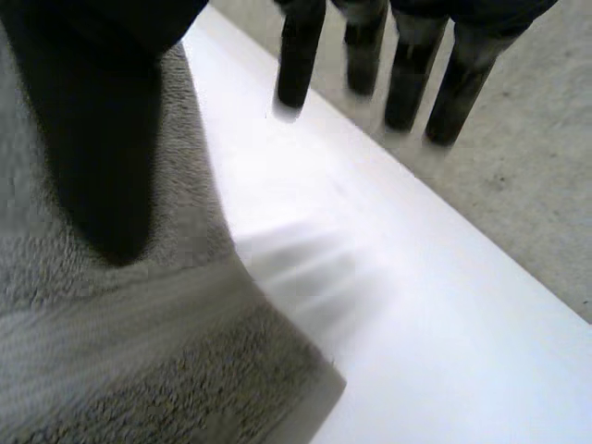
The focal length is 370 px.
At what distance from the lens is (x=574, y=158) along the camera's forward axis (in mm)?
470

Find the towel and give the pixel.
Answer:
[112, 351]

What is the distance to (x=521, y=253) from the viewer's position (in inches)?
20.63

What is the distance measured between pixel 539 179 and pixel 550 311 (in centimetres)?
17.6

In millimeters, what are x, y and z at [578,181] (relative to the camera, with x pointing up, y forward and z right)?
(49, 471, 374)

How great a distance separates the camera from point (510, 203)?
0.523m

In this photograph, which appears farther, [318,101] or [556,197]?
[318,101]

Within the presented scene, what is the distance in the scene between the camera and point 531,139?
496mm

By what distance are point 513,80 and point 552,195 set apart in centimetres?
16.6

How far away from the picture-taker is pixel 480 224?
55.1 centimetres

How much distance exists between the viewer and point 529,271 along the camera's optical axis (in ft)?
1.707

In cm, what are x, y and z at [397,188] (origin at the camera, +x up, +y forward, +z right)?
(4.3, 50.5, 14.5)

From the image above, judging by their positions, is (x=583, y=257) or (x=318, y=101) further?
(x=318, y=101)

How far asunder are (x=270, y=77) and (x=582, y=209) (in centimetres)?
49.7

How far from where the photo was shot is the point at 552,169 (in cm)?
48.6

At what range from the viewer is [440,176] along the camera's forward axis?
1.899 ft

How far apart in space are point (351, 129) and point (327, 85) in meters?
0.119
